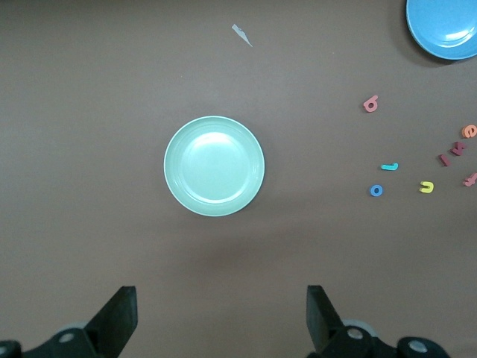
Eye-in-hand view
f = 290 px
**Question:** What's the z-distance of the plate at [214, 162] from the camera? Give it in centimeters. Round it. Say it as you would aloud.
**Answer:** Fifty-nine centimetres

**Question:** How far is the plate at [214, 162] from the tool's pointing line, up or down, in the wrist camera image? Give it in centimeters. Round it. Say it as you would aloud.
**Answer:** Up: seven centimetres

**Question:** Is the plate at [214, 162] positioned to the left or right of the gripper in this frame?
**Answer:** Left

